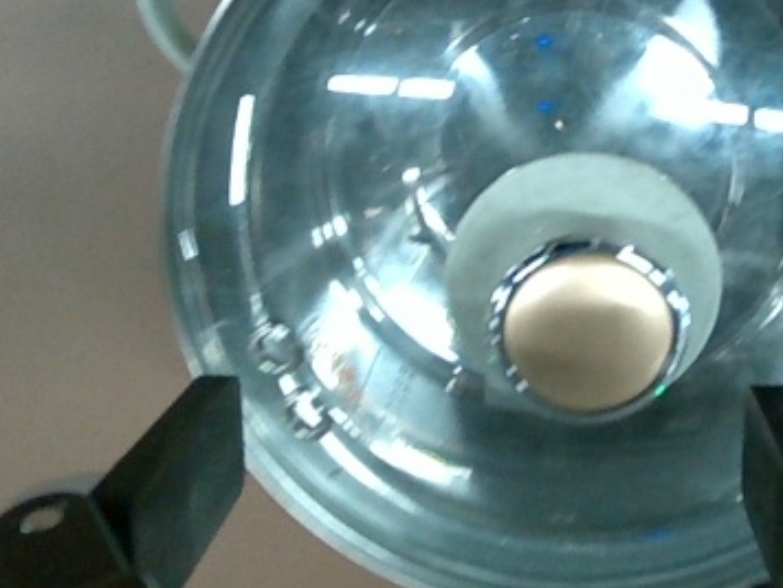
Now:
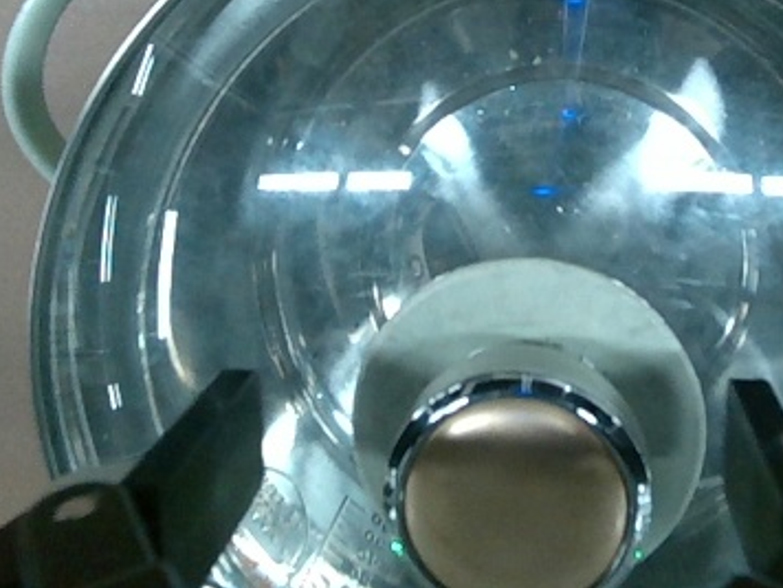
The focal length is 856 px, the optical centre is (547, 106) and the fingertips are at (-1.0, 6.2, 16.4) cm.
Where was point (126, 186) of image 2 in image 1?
[236, 86]
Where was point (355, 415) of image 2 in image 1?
[446, 268]
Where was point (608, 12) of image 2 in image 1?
out of view
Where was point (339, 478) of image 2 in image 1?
[379, 333]
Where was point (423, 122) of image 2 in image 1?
[467, 39]
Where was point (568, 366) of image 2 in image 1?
[628, 234]
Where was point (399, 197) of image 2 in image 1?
[441, 102]
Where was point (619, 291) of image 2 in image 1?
[667, 184]
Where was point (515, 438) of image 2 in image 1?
[589, 283]
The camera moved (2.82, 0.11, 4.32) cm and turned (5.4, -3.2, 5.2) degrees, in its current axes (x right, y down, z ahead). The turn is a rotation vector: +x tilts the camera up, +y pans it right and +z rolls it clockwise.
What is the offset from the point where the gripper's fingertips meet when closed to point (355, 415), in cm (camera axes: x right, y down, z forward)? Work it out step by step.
In image 1: (446, 268)
Lens distortion: small
Corrected for the turn = (446, 268) rotated by (-5.4, 3.2, -5.2) degrees = (511, 359)
Shift in x = 511 - 355 = 156 px
Pixels from centre = 511 - 547 = -36 px
Depth = (focal length * move right - pixels from centre * move ahead) / shift = (856 * 2.82 - (-36) * 4.32) / 156 = (2413.92 - (-155.52)) / 156 = 2569.44 / 156 = 16.5 cm
Right of the camera = (x - centre x) * depth / focal length = (355 - 547) * 16.5 / 856 = -3.7 cm
Down from the camera = (y - centre y) * depth / focal length = (415 - 106) * 16.5 / 856 = 6.0 cm
Offset = (right, down, depth) - fingertips = (-3.7, 6.0, 16.5) - (-1.0, 6.2, 16.4) = (-2.7, -0.2, 0.1) cm
Would the fingertips close on that exact spot? maybe
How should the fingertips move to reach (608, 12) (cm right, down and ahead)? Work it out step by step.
In image 1: out of view, so can't triangulate
Depth by eye ~ 22.6 cm
Right of the camera = (x - centre x) * depth / focal length = (608 - 547) * 22.6 / 856 = 1.6 cm
Down from the camera = (y - centre y) * depth / focal length = (12 - 106) * 22.6 / 856 = -2.5 cm
Offset = (right, down, depth) - fingertips = (1.6, -2.5, 22.6) - (-1.0, 6.2, 16.4) = (2.6, -8.7, 6.2) cm
Would the fingertips close on that exact spot? no
